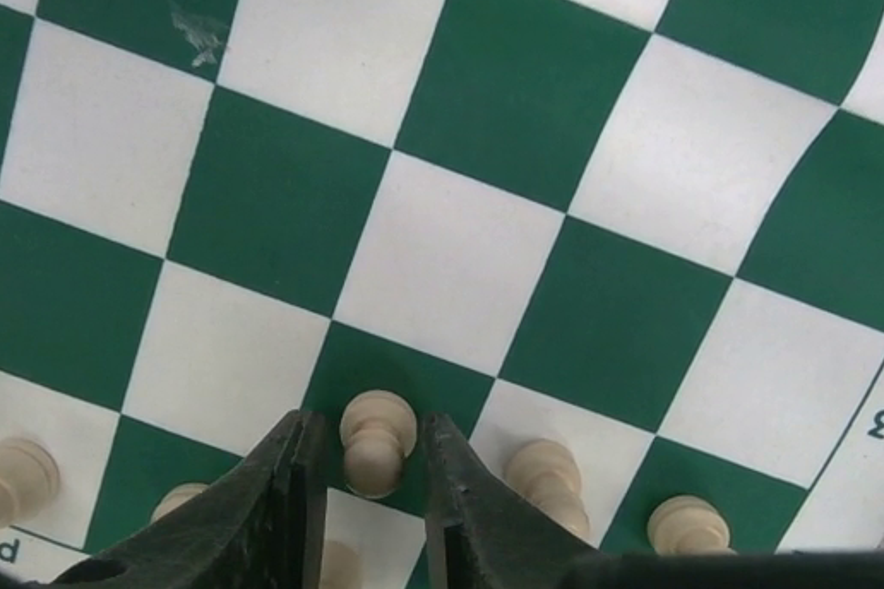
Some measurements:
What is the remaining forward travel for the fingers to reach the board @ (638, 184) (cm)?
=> 3.5
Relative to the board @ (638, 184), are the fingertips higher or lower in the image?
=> Lower
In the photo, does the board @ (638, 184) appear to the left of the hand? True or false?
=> False
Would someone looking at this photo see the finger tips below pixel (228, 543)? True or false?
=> False
